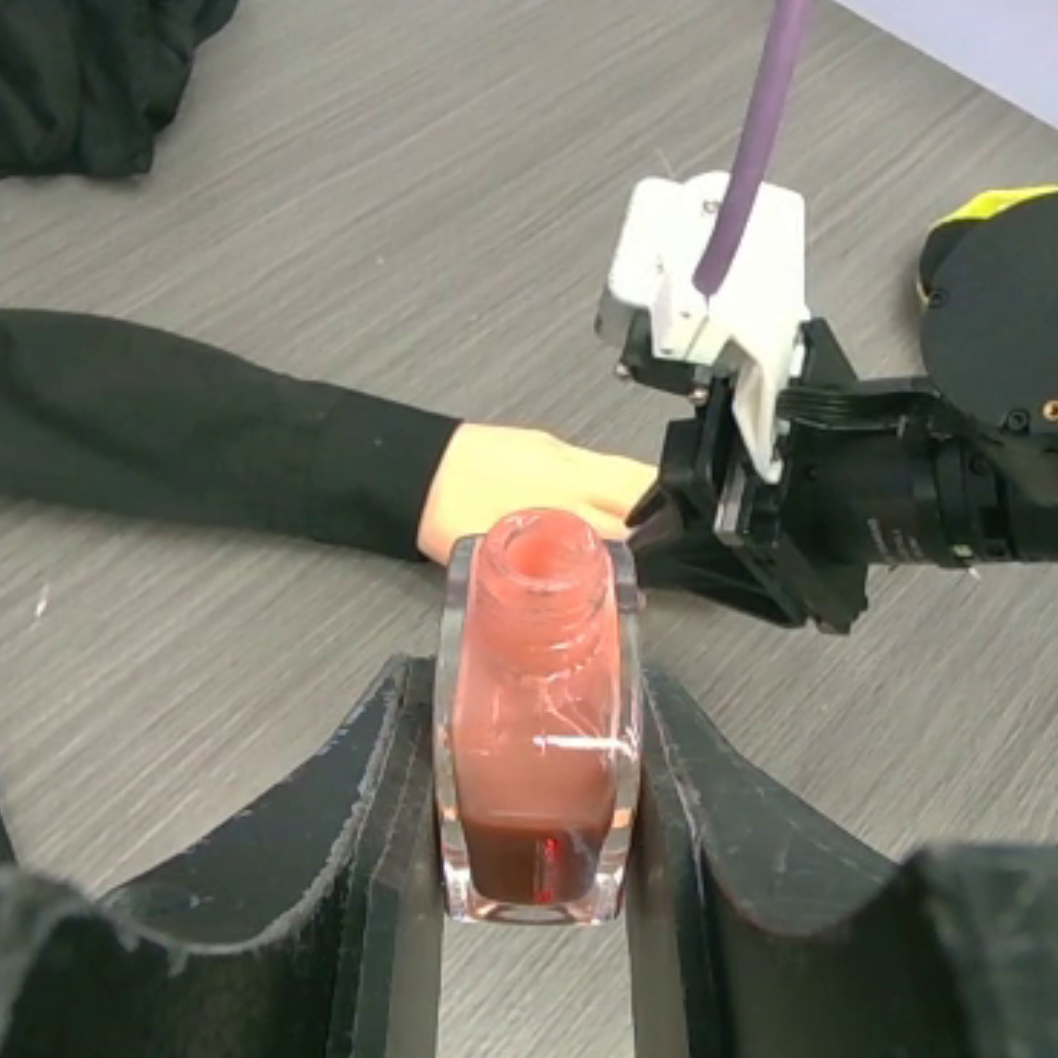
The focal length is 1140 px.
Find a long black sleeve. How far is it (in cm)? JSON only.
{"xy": [10, 21], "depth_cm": 57.2}
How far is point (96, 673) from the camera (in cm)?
45.7
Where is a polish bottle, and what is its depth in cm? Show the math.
Position in the image: (540, 704)
Edges: (436, 716), (641, 716)
Apparent size = 641 - 436 = 205 px
True size ≈ 2.0 cm
Depth = focal length * true size / apparent size = 1140 * 2.0 / 205 = 11.1 cm
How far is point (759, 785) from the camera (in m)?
0.100
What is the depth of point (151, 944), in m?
0.041
